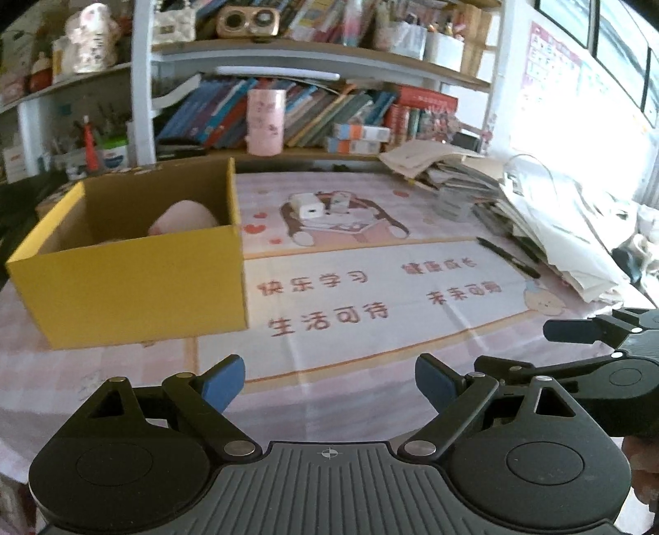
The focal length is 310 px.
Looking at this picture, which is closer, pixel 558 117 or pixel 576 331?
pixel 576 331

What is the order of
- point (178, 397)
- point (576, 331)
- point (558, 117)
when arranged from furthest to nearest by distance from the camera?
point (558, 117)
point (576, 331)
point (178, 397)

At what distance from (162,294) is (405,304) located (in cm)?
26.8

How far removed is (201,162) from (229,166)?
49 millimetres

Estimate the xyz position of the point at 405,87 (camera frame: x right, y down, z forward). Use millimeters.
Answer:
(217, -579, 759)

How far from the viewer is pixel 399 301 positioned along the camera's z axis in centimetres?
36.7

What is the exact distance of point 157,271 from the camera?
22.8cm

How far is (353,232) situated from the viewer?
0.495 meters

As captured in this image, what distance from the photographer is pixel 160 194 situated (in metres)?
0.374

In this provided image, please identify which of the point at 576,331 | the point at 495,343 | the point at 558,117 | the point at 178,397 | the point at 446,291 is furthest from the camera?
the point at 558,117

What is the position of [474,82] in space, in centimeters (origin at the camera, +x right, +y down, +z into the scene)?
(41.8, -58.9, 68.8)

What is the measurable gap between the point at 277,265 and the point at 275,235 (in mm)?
82

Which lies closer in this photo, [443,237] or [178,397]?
[178,397]

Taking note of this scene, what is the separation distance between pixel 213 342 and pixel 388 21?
0.799 meters

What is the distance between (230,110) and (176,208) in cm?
49.5

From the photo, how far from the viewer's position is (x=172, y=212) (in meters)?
0.308

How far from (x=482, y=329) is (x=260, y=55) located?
30.74 inches

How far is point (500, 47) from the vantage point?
59.8 centimetres

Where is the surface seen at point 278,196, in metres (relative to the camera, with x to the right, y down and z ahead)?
(-0.106, -0.173, 0.586)

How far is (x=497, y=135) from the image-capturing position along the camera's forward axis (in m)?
1.142

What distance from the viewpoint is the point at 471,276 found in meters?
0.431

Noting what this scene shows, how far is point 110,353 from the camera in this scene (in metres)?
0.249
